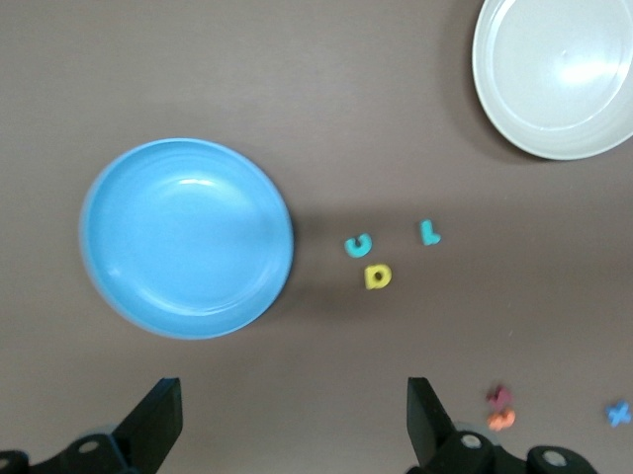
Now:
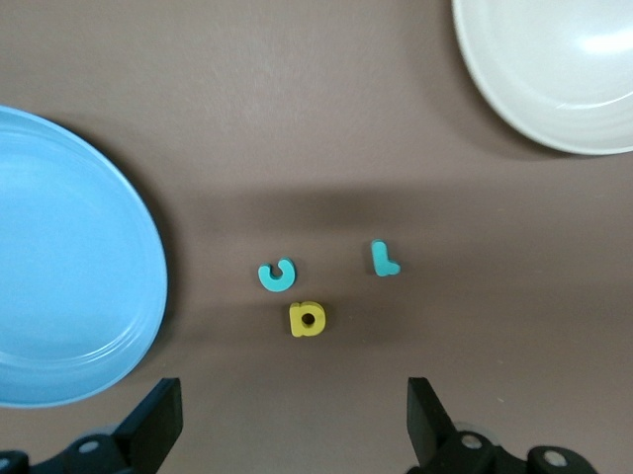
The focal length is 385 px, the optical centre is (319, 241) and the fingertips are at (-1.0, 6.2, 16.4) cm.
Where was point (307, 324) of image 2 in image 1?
[377, 280]
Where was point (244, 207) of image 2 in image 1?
[339, 200]
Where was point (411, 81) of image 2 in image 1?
[445, 115]
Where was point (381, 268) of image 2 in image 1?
[427, 239]
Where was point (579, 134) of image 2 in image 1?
[554, 147]
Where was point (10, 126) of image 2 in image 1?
[193, 151]
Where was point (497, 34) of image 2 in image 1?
[499, 84]
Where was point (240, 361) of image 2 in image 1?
[330, 308]
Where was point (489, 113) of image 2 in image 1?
[496, 133]
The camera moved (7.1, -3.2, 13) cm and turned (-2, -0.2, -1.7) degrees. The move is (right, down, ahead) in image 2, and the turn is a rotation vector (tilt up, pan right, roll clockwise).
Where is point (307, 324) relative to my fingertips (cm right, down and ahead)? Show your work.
In image 1: (377, 280)
Lens distortion: small
Without the rotation = (377, 280) rotated by (2, 0.2, 1.7) degrees = (377, 268)
Shift in x = 377 − 307 = 70 px
Pixels from centre = 377 − 319 = 58 px
Depth = (focal length × move right − pixels from centre × move ahead) ÷ shift = (385 × 7.1 − 58 × 13) ÷ 70 = (2733.5 − 754) ÷ 70 = 1979.5 ÷ 70 = 28.3 cm
Right of the camera = (x − centre x) × depth ÷ focal length = (307 − 319) × 28.3 ÷ 385 = -0.9 cm
Down from the camera = (y − centre y) × depth ÷ focal length = (324 − 241) × 28.3 ÷ 385 = 6.1 cm
Offset = (right, down, depth) − fingertips = (-0.9, 6.1, 28.3) − (-1.0, 6.2, 16.4) = (0.1, -0.1, 11.9) cm
Is that point where the fingertips would close? no
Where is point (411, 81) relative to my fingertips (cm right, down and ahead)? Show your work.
In image 1: (445, 115)
Lens distortion: small
Without the rotation = (445, 115) rotated by (2, 0.2, 1.7) degrees = (452, 104)
Shift in x = 452 − 411 = 41 px
Pixels from centre = 452 − 319 = 133 px
Depth = (focal length × move right − pixels from centre × move ahead) ÷ shift = (385 × 7.1 − 133 × 13) ÷ 41 = (2733.5 − 1729) ÷ 41 = 1004.5 ÷ 41 = 24.5 cm
Right of the camera = (x − centre x) × depth ÷ focal length = (411 − 319) × 24.5 ÷ 385 = 5.9 cm
Down from the camera = (y − centre y) × depth ÷ focal length = (81 − 241) × 24.5 ÷ 385 = -10.2 cm
Offset = (right, down, depth) − fingertips = (5.9, -10.2, 24.5) − (-1.0, 6.2, 16.4) = (6.9, -16.4, 8.1) cm
Is that point where the fingertips would close? no
